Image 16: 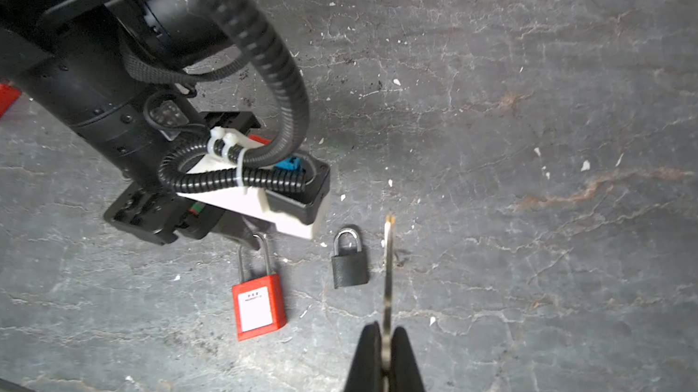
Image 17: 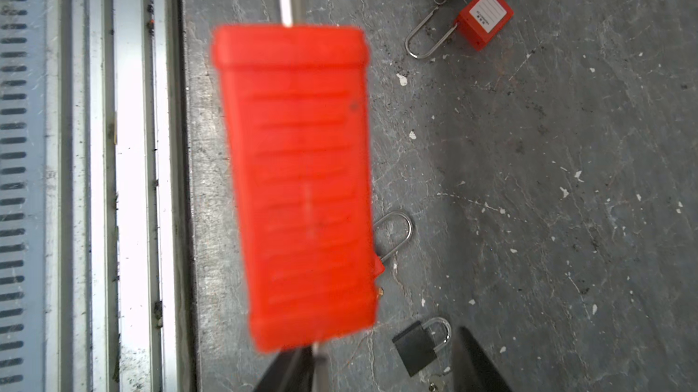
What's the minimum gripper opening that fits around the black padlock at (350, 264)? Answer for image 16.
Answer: Roughly 1.3 inches
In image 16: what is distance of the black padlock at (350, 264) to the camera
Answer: Roughly 11.6 inches
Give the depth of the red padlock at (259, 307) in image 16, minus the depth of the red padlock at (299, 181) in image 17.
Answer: 9.4 inches
